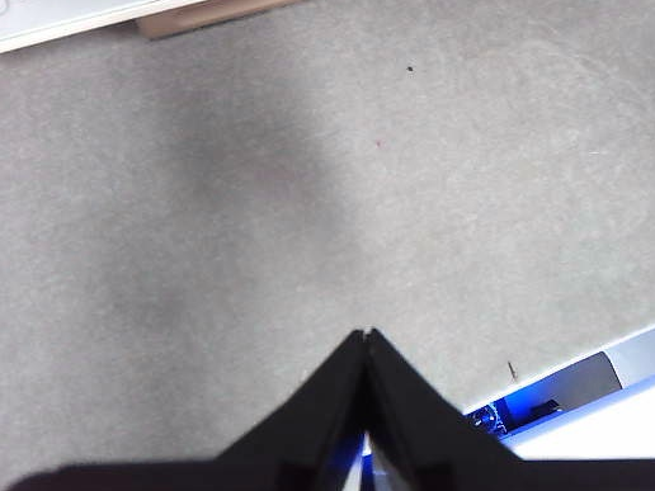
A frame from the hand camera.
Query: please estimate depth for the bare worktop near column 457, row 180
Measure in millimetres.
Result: 317 mm.
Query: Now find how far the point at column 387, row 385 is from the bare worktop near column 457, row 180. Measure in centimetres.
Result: 23 cm.
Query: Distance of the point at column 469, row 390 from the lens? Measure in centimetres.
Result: 30 cm.
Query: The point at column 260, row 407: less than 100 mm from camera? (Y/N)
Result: N.
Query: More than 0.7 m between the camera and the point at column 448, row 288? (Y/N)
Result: N.
